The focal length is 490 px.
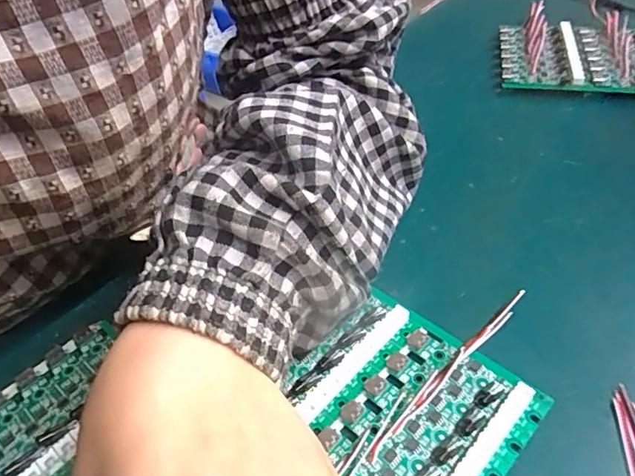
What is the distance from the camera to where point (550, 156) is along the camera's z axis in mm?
341

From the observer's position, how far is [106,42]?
17.0 cm

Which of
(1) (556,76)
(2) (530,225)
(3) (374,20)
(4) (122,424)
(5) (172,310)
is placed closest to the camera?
(4) (122,424)

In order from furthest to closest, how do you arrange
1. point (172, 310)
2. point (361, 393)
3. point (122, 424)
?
point (361, 393) → point (172, 310) → point (122, 424)

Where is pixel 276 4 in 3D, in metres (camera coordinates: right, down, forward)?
(-0.021, -0.115, 0.246)

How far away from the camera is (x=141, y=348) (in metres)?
0.155

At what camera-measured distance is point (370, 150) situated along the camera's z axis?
25.9 cm

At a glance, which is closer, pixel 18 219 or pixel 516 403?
pixel 18 219

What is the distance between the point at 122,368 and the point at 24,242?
7.9 centimetres

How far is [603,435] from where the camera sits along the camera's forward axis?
19.9cm

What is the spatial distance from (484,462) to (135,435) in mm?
134

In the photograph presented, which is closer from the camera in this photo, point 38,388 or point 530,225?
point 38,388

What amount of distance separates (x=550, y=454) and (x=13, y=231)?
0.229 m

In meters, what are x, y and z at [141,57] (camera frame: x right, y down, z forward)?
(-0.066, -0.066, 0.180)

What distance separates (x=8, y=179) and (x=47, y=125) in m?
0.024

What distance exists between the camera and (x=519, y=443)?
0.196 m

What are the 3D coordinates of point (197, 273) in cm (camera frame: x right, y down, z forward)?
(-4.4, 1.3, 17.3)

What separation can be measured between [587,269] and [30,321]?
302 mm

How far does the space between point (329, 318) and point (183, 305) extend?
0.208 feet

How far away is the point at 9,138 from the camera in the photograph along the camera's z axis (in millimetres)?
169

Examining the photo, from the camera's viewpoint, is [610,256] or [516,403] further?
[610,256]

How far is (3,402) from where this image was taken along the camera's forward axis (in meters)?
0.220

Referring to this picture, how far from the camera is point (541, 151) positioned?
34.3 cm
